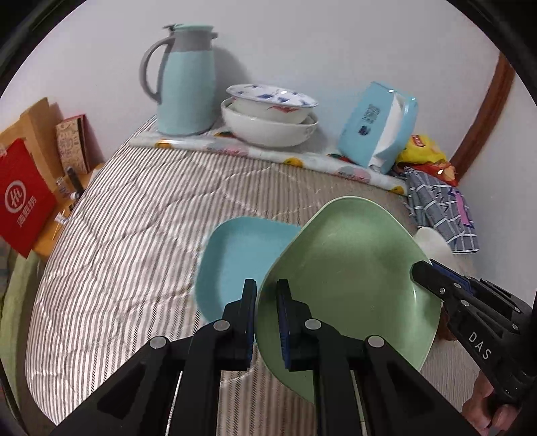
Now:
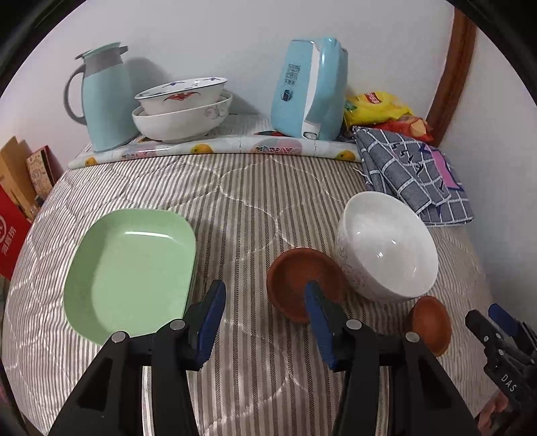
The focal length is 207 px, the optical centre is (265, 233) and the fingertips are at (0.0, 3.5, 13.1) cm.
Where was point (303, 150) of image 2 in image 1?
[371, 181]
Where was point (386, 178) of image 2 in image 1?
[426, 214]
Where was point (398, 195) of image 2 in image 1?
[435, 228]
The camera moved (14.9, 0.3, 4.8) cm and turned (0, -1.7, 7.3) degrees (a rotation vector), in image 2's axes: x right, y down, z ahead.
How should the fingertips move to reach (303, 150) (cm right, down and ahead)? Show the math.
In image 1: (371, 181)
Lens distortion: too large to triangulate
Estimated depth ≈ 31.8 cm
Right of the camera ≈ 6.4 cm
Down from the camera ≈ -13.6 cm
From the fingertips = (right, down, depth) - fingertips = (6.4, -13.6, 31.8) - (0.0, 3.5, 13.1) = (6.4, -17.1, 18.7) cm
Between the fingers? no
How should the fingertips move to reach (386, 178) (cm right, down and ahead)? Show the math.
In image 1: (426, 214)
Lens distortion: too large to triangulate
Estimated depth ≈ 26.8 cm
Right of the camera ≈ 18.4 cm
Down from the camera ≈ -8.4 cm
From the fingertips = (right, down, depth) - fingertips = (18.4, -8.4, 26.8) - (0.0, 3.5, 13.1) = (18.4, -11.9, 13.7) cm
Between the fingers? no
